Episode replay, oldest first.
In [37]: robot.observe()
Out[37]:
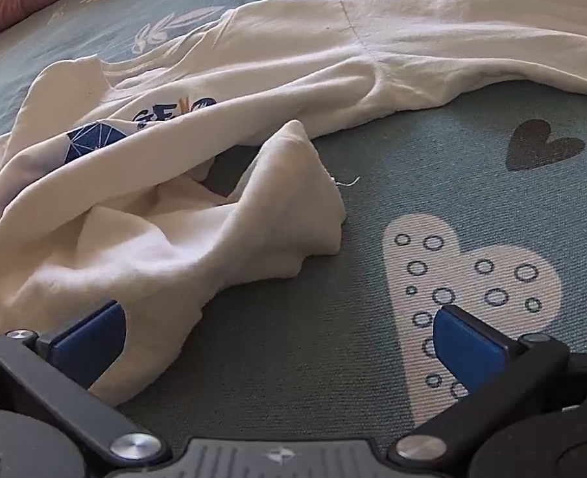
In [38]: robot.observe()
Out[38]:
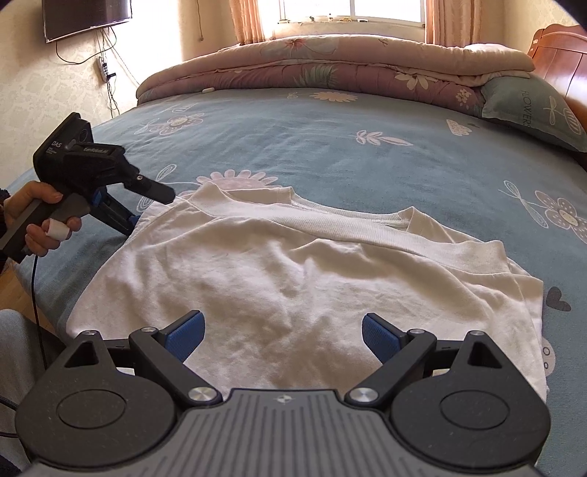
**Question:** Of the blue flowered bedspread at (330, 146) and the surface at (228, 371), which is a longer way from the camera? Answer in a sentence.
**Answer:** Given the blue flowered bedspread at (330, 146) and the surface at (228, 371), the farther one from the lens is the blue flowered bedspread at (330, 146).

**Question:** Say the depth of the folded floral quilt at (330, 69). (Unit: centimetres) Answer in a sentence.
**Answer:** The distance from the camera to the folded floral quilt at (330, 69) is 81.5 centimetres.

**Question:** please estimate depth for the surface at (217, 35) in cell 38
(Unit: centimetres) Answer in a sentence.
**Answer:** The surface at (217, 35) in cell 38 is at a depth of 208.9 centimetres.

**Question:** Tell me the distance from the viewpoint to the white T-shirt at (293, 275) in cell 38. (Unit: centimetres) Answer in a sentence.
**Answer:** The camera depth at the white T-shirt at (293, 275) in cell 38 is 22.3 centimetres.

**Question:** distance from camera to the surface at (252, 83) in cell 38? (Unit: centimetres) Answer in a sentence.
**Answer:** From where the picture was taken, the surface at (252, 83) in cell 38 is about 94.9 centimetres away.

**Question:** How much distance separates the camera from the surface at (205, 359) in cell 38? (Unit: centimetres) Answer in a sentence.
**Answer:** The distance between the camera and the surface at (205, 359) in cell 38 comes out to 18.6 centimetres.

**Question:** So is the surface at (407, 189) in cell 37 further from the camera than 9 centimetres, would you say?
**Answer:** Yes.

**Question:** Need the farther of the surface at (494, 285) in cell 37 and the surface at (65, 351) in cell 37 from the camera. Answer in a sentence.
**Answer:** Between the surface at (494, 285) in cell 37 and the surface at (65, 351) in cell 37, the greater distance from the camera belongs to the surface at (494, 285) in cell 37.

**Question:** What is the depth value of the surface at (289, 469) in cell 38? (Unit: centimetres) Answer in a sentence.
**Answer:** The depth of the surface at (289, 469) in cell 38 is 3.7 centimetres.

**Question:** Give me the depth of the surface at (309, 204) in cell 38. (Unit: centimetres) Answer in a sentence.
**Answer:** Relative to the camera, the surface at (309, 204) in cell 38 sits at a depth of 32.1 centimetres.

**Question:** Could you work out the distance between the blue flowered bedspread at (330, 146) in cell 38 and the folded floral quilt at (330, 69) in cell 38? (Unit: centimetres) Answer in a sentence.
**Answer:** The blue flowered bedspread at (330, 146) in cell 38 and the folded floral quilt at (330, 69) in cell 38 are 59.0 centimetres apart.

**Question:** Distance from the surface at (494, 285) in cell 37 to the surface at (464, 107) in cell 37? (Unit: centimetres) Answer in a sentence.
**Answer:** In the real scene, the surface at (464, 107) in cell 37 and the surface at (494, 285) in cell 37 are separated by 11.4 centimetres, point to point.

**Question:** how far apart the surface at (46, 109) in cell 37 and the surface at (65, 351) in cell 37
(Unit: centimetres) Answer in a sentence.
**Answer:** Between the surface at (46, 109) in cell 37 and the surface at (65, 351) in cell 37, the distance is 38.6 centimetres.

